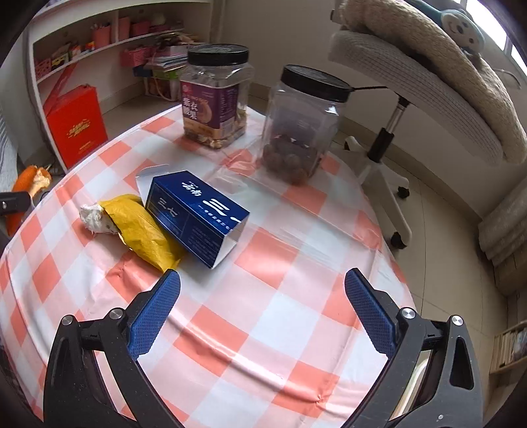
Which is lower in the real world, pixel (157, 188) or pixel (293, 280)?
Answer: pixel (293, 280)
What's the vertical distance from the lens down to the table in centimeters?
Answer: 20.8 cm
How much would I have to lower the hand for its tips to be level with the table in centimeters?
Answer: 8.3 cm
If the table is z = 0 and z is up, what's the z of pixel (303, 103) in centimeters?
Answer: 12.0 cm
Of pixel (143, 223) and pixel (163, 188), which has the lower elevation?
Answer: pixel (143, 223)
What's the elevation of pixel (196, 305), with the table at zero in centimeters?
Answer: 0.0 cm
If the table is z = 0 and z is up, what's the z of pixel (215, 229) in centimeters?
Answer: 5.2 cm
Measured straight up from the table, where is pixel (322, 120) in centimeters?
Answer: 10.8 cm
